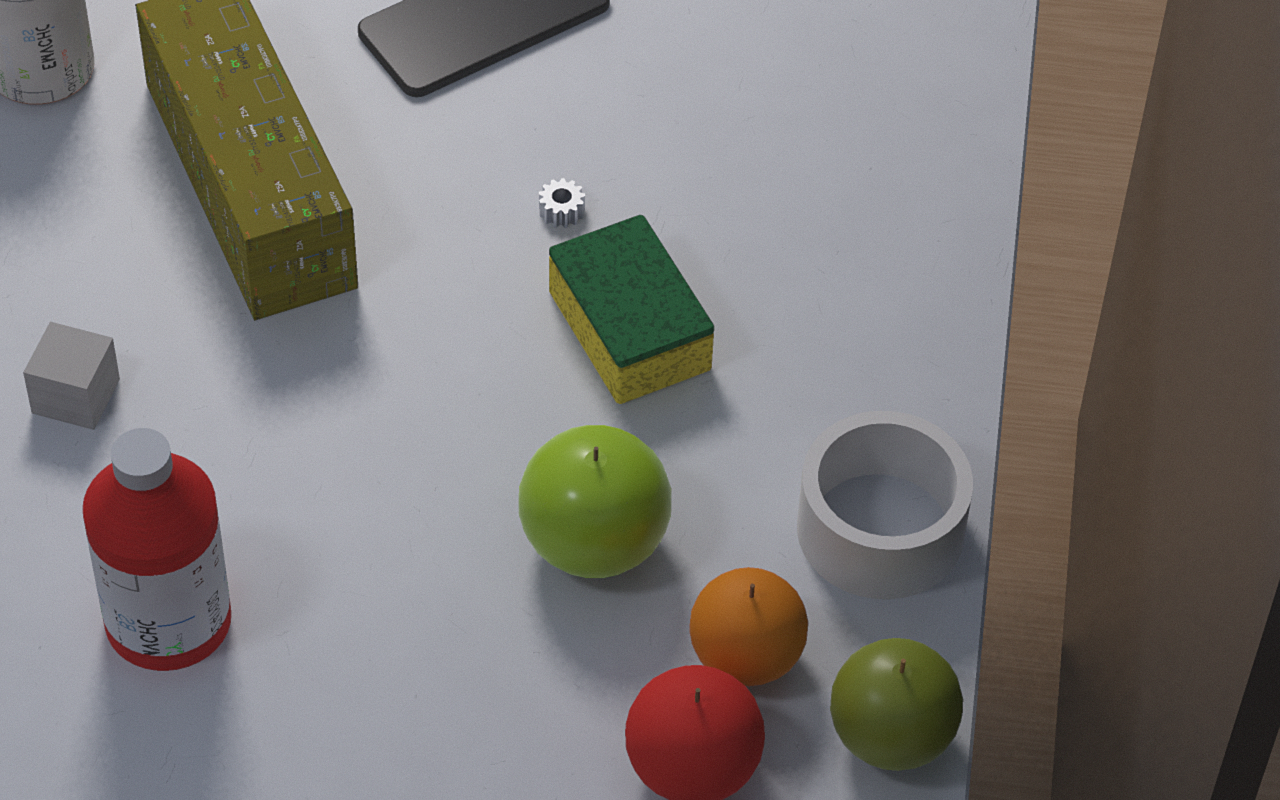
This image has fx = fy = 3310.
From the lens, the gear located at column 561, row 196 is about 197 centimetres away.
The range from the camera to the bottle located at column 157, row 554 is 169 centimetres.
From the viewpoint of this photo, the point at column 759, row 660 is 174 centimetres away.
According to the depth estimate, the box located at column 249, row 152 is 190 centimetres from the camera.
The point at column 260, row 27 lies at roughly 196 centimetres from the camera.
